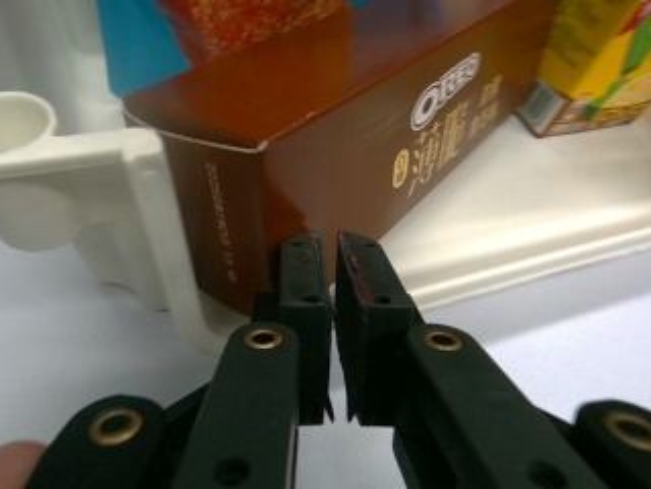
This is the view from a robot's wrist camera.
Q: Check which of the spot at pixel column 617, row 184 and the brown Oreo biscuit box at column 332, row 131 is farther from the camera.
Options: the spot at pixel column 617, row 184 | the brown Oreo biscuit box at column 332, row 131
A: the spot at pixel column 617, row 184
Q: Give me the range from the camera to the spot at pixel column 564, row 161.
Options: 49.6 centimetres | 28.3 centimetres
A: 28.3 centimetres
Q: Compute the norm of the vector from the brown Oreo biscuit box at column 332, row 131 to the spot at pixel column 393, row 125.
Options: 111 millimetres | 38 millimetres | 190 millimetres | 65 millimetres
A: 38 millimetres
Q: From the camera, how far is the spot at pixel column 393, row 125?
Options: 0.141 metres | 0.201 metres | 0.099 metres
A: 0.141 metres
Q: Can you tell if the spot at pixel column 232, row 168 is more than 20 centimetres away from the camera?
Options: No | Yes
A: No
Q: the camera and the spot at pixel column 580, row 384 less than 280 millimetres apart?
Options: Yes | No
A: Yes
